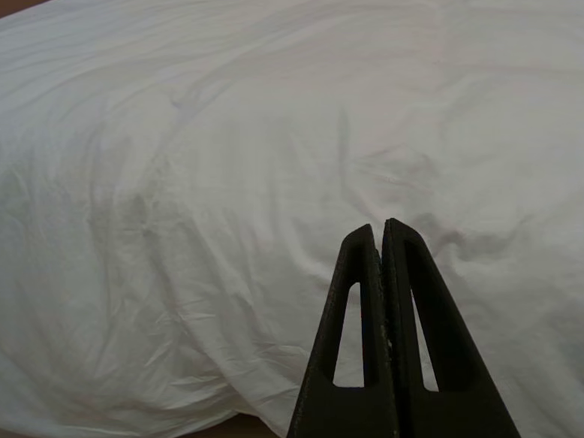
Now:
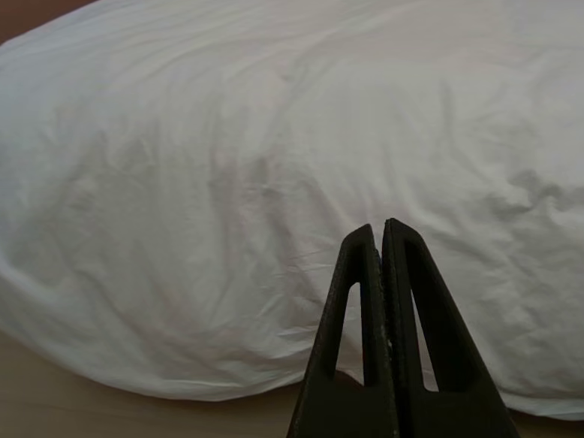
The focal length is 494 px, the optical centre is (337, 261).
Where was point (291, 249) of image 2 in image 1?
[172, 297]
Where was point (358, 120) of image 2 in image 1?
[245, 154]
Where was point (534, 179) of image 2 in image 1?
[434, 224]
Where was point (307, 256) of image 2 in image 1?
[188, 305]
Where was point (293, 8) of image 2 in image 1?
[216, 22]
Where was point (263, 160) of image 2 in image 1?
[140, 198]
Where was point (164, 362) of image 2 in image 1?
[58, 408]
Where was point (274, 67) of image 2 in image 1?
[167, 91]
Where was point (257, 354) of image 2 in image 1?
[150, 405]
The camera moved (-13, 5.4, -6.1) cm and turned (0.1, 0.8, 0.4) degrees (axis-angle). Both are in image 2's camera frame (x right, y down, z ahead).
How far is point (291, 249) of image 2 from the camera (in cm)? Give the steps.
Match in image 1: (172, 297)
Lens distortion: small
With the camera's turn undone = (172, 297) rotated by (-0.1, -0.8, -0.4) degrees = (165, 299)
Disparity in x = 165 - 291 = -126 px
Pixels from centre = 165 - 337 = -172 px
Depth = (focal length · move right - pixels from centre · move ahead) / disparity = (494 · (-13) - (-172) · (-6.1)) / (-126) = (-6422 - 1049.2) / (-126) = -7471.2 / (-126) = 59.3 cm
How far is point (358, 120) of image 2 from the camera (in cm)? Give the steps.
Match in image 1: (245, 154)
Lens distortion: small
With the camera's turn undone = (245, 154) rotated by (-0.1, -0.8, -0.4) degrees = (237, 155)
Disparity in x = 237 - 358 = -121 px
Pixels from centre = 237 - 337 = -100 px
Depth = (focal length · move right - pixels from centre · move ahead) / disparity = (494 · (-13) - (-100) · (-6.1)) / (-121) = (-6422 - 610) / (-121) = -7032 / (-121) = 58.1 cm
